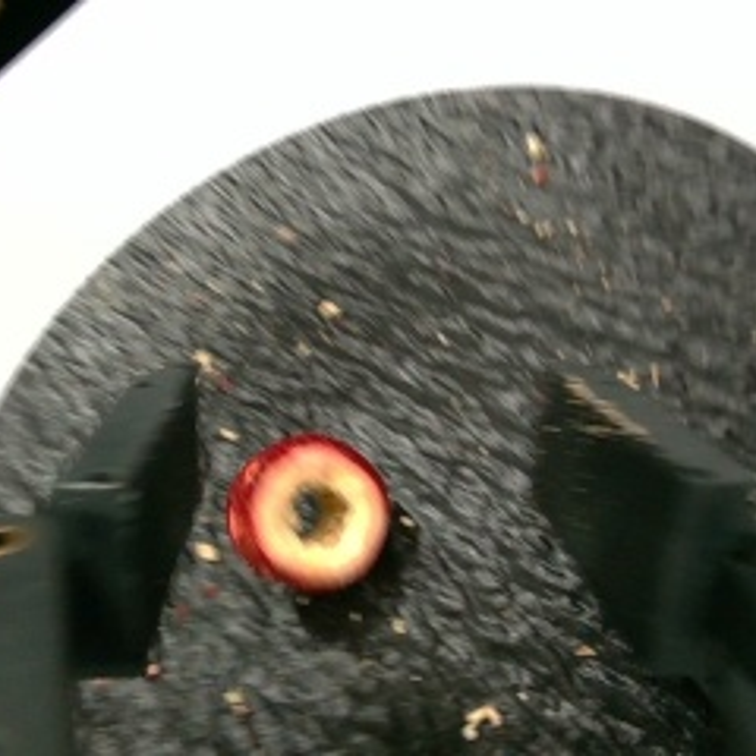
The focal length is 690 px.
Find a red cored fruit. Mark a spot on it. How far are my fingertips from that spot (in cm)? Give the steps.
Where the fingertips would meet: pixel (374, 417), depth ≈ 11.2 cm
Red cored fruit: pixel (310, 505), depth ≈ 13.1 cm
Forward = object depth − fingertip depth = 13.1 − 11.2 = 1.9 cm
Right of the fingertips ≈ -1.1 cm
Down from the fingertips ≈ 1.8 cm
Distance = √(forward² + right² + down²) = √(1.9² + (-1.1)² + 1.8²) = 2.8 cm
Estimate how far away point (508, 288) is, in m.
0.16
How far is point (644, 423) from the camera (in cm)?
7.7
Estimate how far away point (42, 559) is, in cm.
6.4
